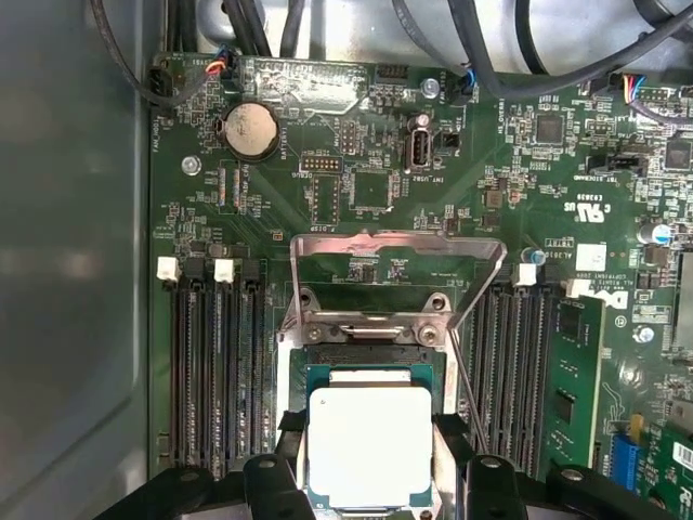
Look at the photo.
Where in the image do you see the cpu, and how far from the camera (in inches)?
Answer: x=369, y=446, 6 inches
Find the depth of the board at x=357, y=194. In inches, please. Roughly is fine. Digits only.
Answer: 7
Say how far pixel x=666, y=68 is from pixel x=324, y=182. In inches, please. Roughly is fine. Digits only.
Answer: 7
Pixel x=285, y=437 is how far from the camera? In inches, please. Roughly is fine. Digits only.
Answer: 5
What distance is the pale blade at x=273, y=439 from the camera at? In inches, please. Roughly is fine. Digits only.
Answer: can't see any pale blade
